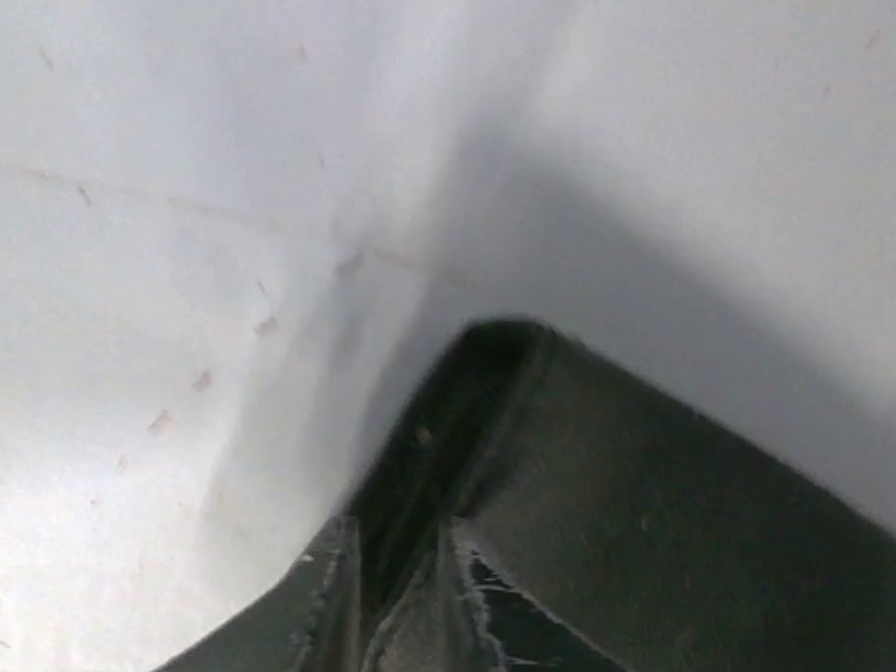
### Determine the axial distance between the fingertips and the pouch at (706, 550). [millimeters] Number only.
36

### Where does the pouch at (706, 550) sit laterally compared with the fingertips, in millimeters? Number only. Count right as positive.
80

